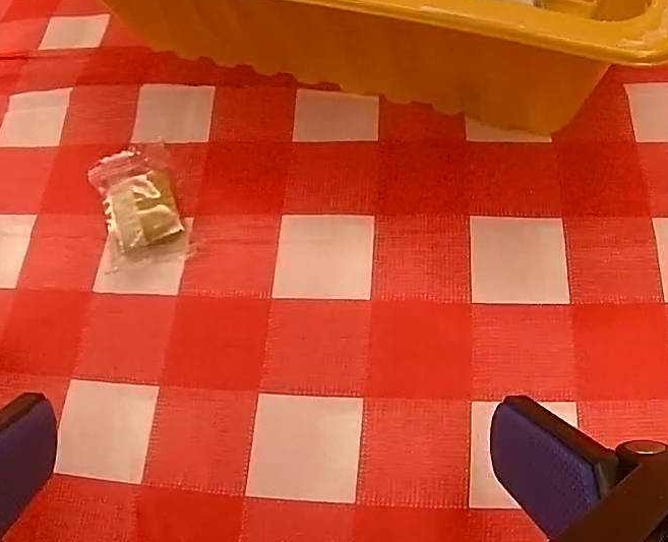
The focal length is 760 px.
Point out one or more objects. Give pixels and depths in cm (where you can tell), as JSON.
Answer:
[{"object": "orange plastic tray", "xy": [357, 38], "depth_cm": 21.4}, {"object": "clear-wrapped brown snack", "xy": [144, 214]}]

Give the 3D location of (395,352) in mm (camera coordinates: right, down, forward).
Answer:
(16, 22, 201)

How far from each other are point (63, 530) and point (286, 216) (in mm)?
111

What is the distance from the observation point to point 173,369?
0.206 meters

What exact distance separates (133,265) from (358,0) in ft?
0.342

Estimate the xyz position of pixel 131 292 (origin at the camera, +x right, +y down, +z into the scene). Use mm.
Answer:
(-60, 7, 219)

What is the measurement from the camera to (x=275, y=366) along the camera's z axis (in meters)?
0.203

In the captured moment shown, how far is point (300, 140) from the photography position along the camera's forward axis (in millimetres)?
241

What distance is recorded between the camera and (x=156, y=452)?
7.61 inches

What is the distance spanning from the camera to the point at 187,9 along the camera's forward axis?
0.762 ft

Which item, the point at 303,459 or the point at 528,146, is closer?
the point at 303,459

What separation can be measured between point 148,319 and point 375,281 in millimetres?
66

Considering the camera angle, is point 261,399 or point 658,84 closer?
point 261,399

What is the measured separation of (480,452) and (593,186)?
0.293ft

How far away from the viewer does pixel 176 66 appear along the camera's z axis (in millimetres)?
265

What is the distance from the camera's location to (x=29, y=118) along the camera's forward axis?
0.851 feet

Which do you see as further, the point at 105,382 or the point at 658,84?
the point at 658,84

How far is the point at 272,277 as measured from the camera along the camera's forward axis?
217 mm
